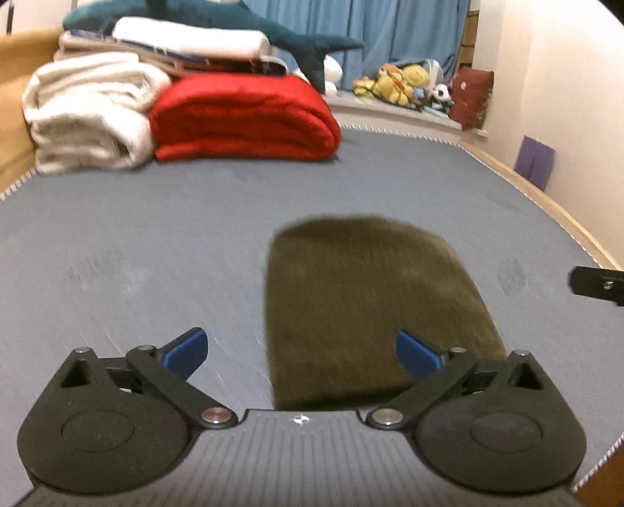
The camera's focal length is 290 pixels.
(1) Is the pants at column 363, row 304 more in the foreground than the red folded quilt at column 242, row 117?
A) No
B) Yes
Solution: B
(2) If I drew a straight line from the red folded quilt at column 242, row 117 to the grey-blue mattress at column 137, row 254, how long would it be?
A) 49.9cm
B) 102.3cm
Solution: A
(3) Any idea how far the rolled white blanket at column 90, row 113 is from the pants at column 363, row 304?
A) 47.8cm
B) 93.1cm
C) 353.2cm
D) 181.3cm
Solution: B
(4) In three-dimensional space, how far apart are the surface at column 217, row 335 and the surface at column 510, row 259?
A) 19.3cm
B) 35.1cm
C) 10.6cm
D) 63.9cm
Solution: D
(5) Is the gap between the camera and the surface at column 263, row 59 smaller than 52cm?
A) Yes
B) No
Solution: B
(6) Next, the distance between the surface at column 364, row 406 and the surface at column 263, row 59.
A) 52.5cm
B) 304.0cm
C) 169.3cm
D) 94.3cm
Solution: D
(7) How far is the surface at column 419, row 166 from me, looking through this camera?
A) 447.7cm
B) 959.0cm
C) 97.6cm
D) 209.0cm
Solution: C
